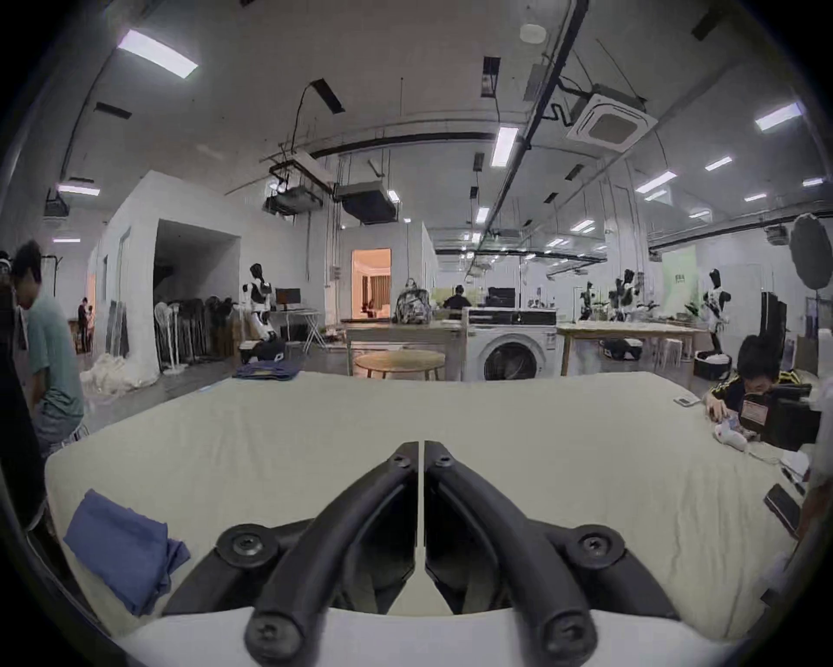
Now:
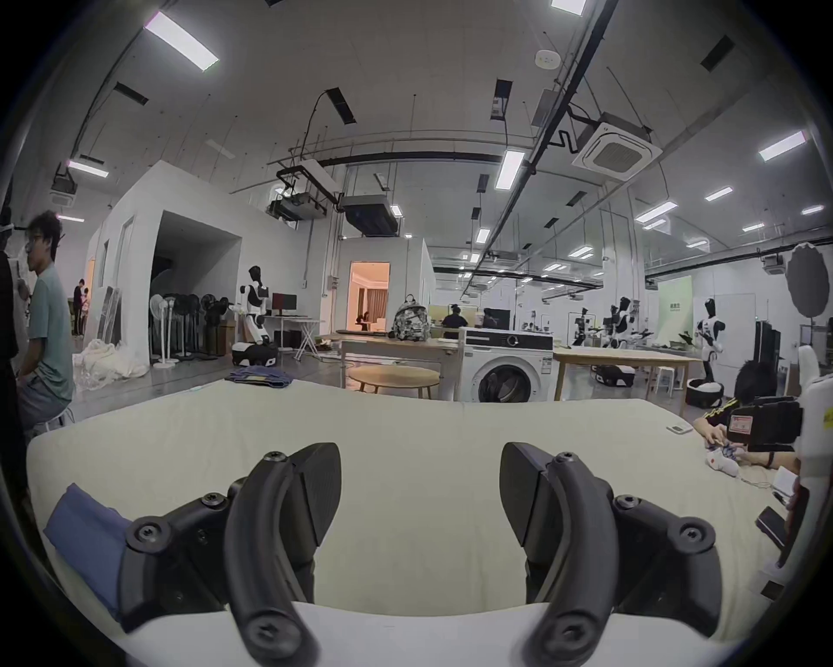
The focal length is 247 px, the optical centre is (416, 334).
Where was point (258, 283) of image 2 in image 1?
[260, 280]
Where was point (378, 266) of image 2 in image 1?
[379, 253]
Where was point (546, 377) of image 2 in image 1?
[550, 353]
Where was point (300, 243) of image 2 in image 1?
[299, 237]
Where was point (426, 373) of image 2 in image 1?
[432, 355]
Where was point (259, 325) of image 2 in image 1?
[265, 321]
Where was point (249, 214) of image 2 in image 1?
[245, 213]
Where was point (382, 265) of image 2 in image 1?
[383, 252]
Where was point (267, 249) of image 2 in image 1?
[266, 246]
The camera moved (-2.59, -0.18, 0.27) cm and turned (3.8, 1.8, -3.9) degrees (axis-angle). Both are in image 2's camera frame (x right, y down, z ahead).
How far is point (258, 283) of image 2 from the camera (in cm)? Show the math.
In image 1: (260, 280)
Lens distortion: too large to triangulate
Depth by eye ≈ 318.1 cm
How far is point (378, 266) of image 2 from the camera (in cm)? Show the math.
In image 1: (379, 253)
Lens distortion: small
With the camera's turn undone = (379, 253) rotated by (-3.8, -1.8, 3.9) degrees = (377, 268)
Disparity in y = 268 − 266 = 2 px, too small to triangulate
Depth by eye ≈ 662.7 cm
